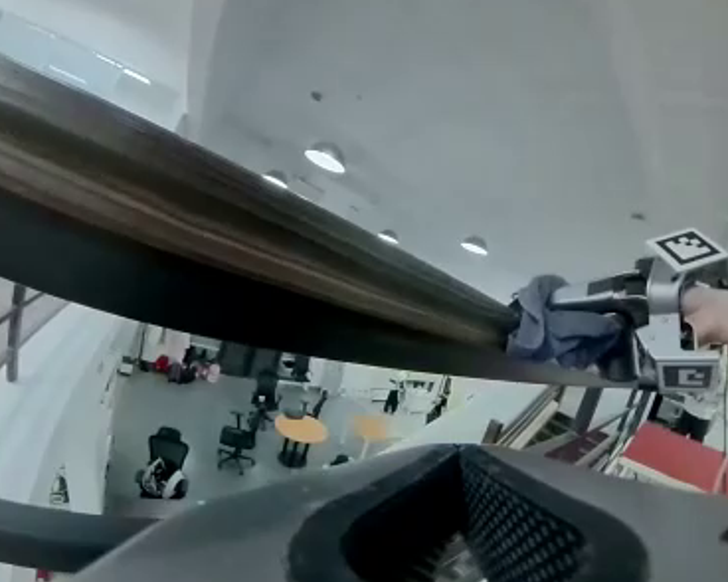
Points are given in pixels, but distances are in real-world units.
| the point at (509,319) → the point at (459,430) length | 334 centimeters |
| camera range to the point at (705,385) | 15 centimeters |
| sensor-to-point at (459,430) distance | 309 centimeters |
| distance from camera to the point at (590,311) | 26 centimeters |
